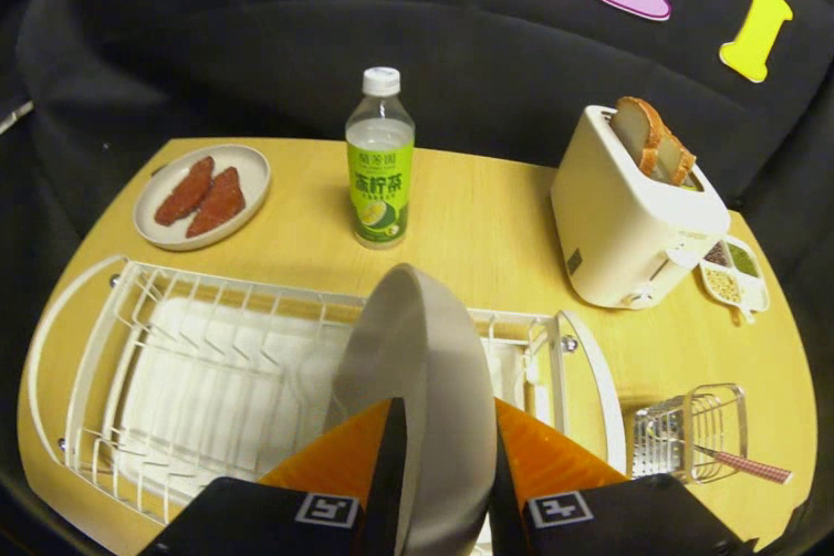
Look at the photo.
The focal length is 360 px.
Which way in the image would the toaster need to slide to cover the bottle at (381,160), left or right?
Left.
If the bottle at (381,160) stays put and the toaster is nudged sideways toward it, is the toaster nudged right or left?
Left.
